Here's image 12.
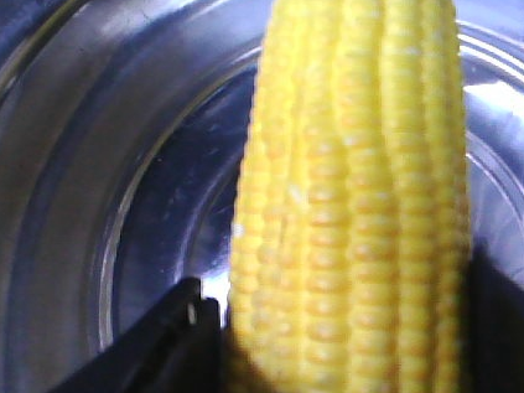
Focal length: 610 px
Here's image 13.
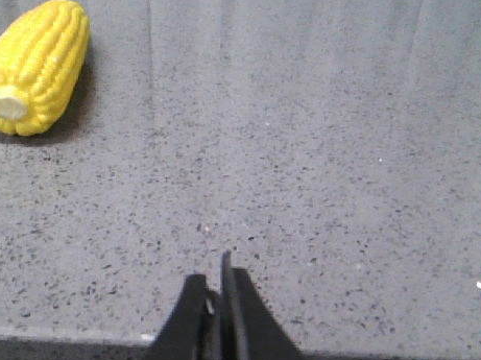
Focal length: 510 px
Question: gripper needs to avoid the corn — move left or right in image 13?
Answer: right

